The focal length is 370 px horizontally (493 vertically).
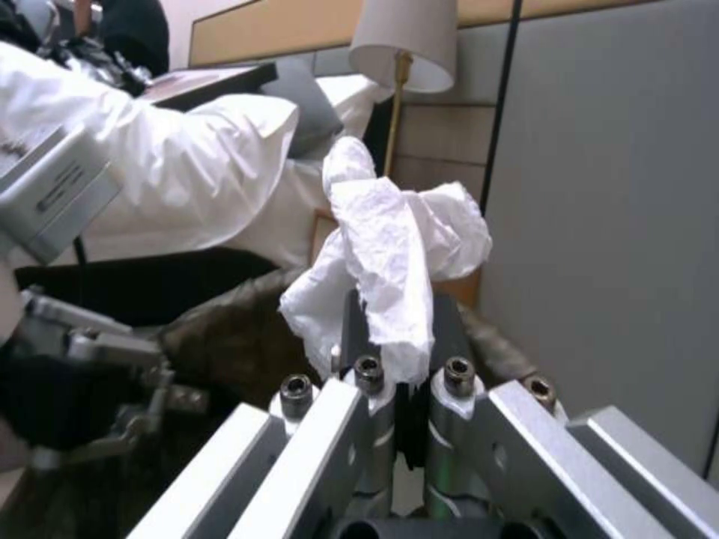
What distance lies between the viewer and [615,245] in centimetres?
80.7

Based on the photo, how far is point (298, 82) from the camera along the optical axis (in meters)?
1.003

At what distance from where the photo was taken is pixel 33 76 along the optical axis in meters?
0.584

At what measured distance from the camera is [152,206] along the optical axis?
0.685 m

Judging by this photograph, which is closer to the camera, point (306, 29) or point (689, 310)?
point (689, 310)

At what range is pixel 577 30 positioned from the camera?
85.1 centimetres

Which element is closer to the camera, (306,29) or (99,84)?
(99,84)

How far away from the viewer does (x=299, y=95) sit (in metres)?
0.987

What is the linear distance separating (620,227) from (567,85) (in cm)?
28.3

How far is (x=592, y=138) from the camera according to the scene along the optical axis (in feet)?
2.738

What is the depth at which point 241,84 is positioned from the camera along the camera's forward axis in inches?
34.46

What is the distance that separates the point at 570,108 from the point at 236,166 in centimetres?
78.2

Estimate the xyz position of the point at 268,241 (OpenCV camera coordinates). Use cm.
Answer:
(-23.4, -5.4, 93.5)

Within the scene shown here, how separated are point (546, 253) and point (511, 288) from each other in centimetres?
11.1

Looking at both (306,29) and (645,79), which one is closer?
(645,79)

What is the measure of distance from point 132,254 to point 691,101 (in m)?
1.114

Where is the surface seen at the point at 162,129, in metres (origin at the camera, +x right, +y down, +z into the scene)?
(-0.381, -0.202, 0.698)
